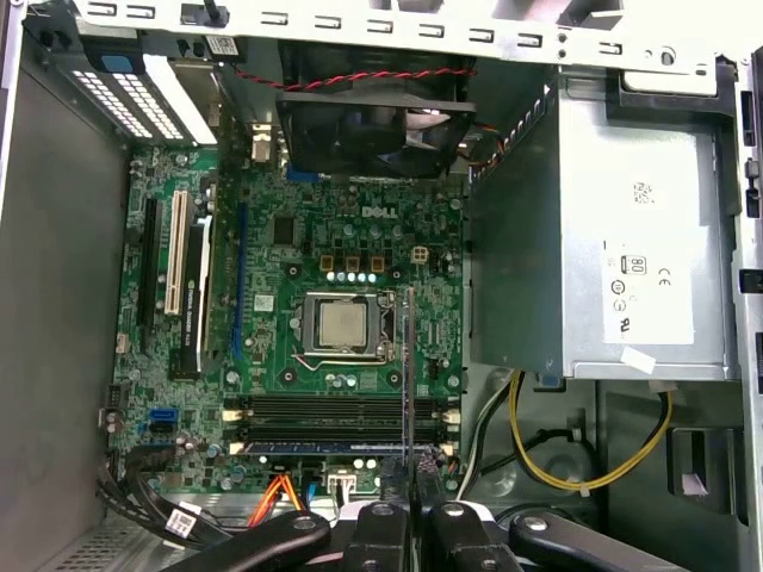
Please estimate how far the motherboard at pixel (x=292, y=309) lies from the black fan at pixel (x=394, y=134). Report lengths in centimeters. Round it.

15 cm

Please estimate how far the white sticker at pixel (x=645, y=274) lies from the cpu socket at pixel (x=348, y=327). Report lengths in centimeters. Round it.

19 cm

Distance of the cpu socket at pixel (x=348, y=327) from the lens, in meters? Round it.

0.33 m

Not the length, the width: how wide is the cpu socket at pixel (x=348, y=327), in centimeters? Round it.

5 cm

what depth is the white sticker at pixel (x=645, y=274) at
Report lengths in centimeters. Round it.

21 cm

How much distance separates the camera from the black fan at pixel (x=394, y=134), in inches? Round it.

10 in

